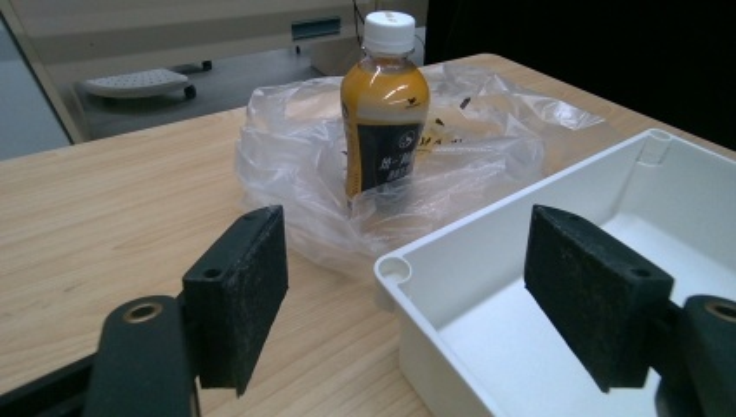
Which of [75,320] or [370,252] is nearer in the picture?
[370,252]

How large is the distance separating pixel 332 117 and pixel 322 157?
0.329ft

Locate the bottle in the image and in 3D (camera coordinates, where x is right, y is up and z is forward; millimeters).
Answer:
(382, 113), at (9, 58, 229)

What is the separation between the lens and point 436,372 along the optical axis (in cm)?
18.0

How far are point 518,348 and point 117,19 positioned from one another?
1386 millimetres

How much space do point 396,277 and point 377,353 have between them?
0.243 ft

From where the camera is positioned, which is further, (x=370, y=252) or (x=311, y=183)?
(x=311, y=183)

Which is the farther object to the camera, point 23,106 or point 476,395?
point 23,106

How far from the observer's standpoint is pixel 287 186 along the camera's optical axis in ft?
0.754

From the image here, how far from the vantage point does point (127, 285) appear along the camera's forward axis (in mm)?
267

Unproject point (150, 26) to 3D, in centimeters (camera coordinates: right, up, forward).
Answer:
(-68.8, 57.3, 117.7)

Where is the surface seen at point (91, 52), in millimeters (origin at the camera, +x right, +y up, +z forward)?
(-837, 470, 1127)

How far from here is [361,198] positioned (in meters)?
0.232

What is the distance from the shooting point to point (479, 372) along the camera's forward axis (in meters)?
0.230

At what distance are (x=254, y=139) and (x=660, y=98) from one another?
4.433 feet

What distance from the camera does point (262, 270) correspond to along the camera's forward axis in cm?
8.4

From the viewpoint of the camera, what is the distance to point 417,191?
8.83 inches

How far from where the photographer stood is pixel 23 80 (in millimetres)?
1048
